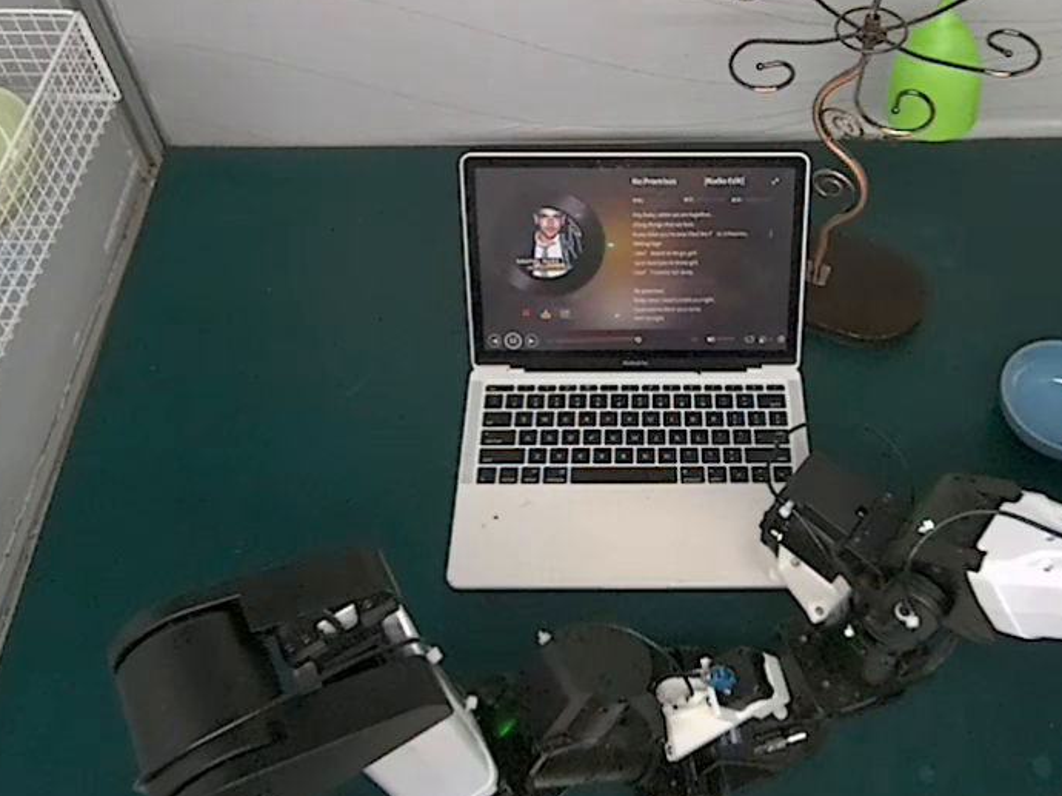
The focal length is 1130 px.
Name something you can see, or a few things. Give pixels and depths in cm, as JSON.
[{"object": "green plastic goblet", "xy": [935, 82], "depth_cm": 97.6}, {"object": "dark metal cup stand", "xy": [871, 293], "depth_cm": 109.9}]
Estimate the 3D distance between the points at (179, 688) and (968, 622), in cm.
39.5
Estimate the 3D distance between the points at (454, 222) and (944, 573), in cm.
55.5
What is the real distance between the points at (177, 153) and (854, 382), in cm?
78.8
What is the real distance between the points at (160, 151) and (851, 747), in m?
0.936
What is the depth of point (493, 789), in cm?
64.8
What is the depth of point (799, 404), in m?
1.021
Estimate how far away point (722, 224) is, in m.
0.999
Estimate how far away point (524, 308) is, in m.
1.023
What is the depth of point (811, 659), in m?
0.747
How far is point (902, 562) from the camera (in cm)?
61.9
